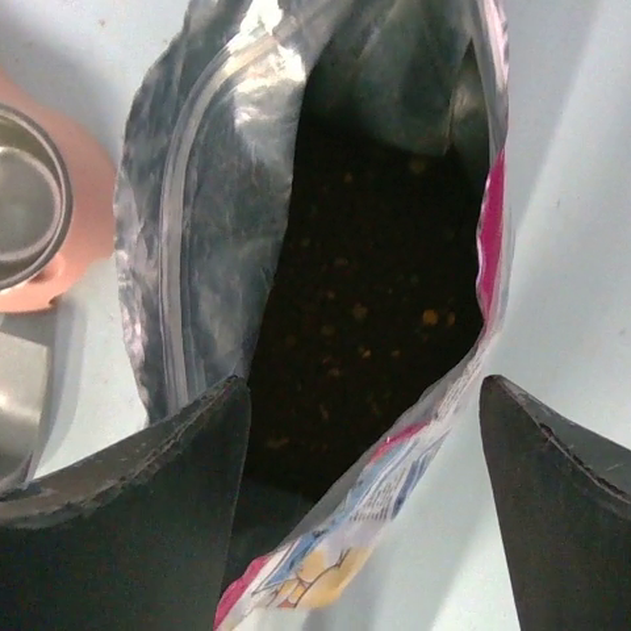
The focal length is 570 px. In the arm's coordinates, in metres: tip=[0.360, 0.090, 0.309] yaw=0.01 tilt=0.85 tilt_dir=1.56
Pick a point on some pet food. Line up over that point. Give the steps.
Pet food: at (368, 304)
Where the gripper would land: (357, 335)
Gap right in the picture ≈ 0.006 m
Gap up in the picture ≈ 0.018 m
Picture right, in the arm's axes = (cos(yaw), sin(yaw)) = (cos(0.01), sin(0.01)) = (1.000, 0.010)
Picture up, in the arm's axes = (-sin(yaw), cos(yaw)) = (-0.010, 1.000)
Move = gap right × picture right + gap up × picture up = 0.006 × (1.000, 0.010) + 0.018 × (-0.010, 1.000) = (0.006, 0.018) m
New position = tip + move = (0.360, 0.090) + (0.006, 0.018) = (0.366, 0.108) m
Distance to move = √(0.006² + 0.018²) = 0.019 m
Lined up before moving (within 0.02 m)? 0.019 < 0.02, so yes
